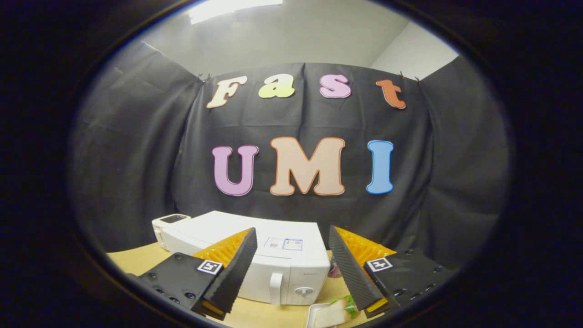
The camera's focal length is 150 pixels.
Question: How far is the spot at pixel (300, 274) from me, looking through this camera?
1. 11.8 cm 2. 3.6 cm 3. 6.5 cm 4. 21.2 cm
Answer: 4

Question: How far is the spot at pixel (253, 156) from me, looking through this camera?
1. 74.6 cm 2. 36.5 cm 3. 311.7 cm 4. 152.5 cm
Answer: 1

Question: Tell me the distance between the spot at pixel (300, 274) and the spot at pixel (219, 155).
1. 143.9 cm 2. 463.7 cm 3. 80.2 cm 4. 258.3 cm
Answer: 3

